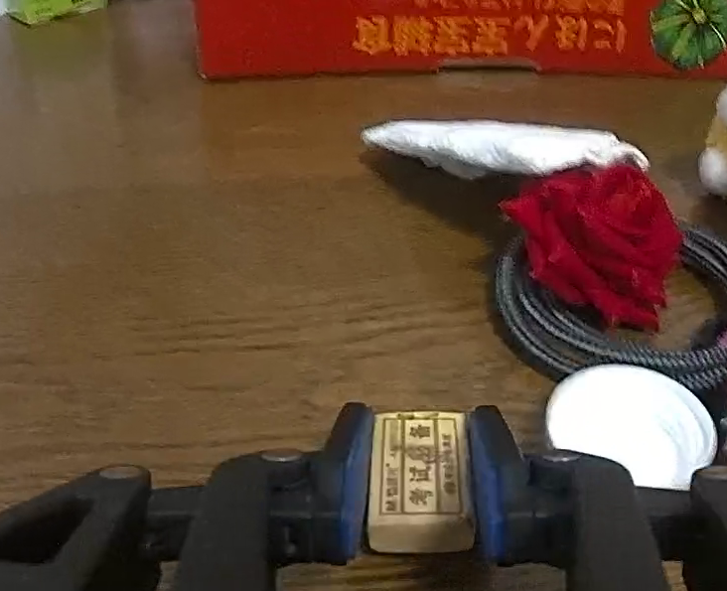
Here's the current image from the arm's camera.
In this image, the depth of the spot at <341, 45> is roughly 39 centimetres.
The camera sees the white bottle cap seen at <631, 424> at a depth of 17 centimetres.
Between the open red cardboard box seen at <472, 22> and the small beige eraser seen at <419, 479>, the one closer to the camera is the small beige eraser.
In this image, the depth of the spot at <113, 525> is roughly 8 centimetres.
Measured from the camera, the spot at <519, 285> is 22 centimetres away.
